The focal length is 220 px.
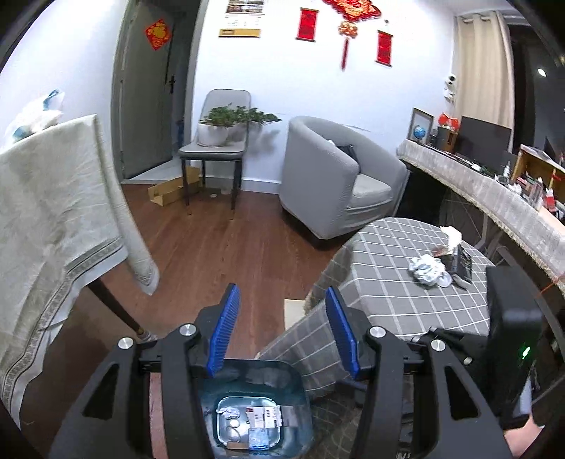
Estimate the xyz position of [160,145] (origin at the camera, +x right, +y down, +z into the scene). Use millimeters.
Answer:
(-1427, -1050, 2137)

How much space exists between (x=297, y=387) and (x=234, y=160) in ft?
3.751

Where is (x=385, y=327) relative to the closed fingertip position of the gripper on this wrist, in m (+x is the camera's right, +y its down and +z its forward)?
(0.126, 0.077, 0.092)

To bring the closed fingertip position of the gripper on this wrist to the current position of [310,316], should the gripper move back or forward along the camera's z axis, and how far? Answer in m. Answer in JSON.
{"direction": "forward", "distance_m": 0.220}

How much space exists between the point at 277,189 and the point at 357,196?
2.755ft

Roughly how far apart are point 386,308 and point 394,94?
181.4 cm

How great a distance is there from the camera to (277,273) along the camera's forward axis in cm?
102.7

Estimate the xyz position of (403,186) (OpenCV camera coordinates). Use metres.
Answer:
(0.964, -0.374, 1.488)

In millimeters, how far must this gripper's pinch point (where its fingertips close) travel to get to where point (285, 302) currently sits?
802

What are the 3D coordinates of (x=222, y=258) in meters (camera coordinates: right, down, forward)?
(-0.293, 0.123, 1.060)

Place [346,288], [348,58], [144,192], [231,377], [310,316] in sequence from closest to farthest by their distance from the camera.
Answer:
[346,288]
[310,316]
[231,377]
[348,58]
[144,192]

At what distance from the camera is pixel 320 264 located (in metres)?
1.123

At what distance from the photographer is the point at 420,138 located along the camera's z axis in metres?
1.433

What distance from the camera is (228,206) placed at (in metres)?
1.517

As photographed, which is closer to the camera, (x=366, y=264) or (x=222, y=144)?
(x=366, y=264)

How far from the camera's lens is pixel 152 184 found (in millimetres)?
1715

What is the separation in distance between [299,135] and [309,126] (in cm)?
29.8

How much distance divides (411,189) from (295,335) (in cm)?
161.8

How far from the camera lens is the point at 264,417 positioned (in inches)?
18.43

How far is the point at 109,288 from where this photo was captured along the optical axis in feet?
2.465

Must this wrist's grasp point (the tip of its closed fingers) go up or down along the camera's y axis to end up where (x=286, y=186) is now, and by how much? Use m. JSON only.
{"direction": "up", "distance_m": 0.323}

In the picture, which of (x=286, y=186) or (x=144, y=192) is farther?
(x=144, y=192)

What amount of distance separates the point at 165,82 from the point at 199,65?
3.241 ft

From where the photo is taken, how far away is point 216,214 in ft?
4.578

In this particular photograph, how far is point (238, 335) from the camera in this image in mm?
728

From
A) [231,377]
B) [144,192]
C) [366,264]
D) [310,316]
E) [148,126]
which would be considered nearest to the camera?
[366,264]

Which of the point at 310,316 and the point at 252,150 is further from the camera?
the point at 252,150
